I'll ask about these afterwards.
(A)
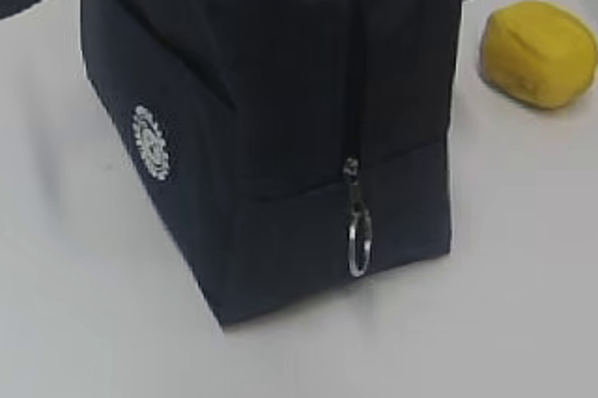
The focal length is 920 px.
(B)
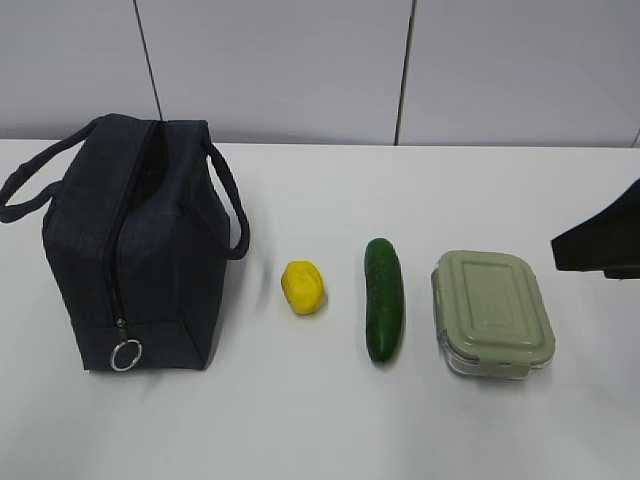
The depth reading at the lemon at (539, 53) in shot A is 51.1 cm.
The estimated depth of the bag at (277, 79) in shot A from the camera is 35.2 cm.
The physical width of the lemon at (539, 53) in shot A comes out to 6.9 cm.
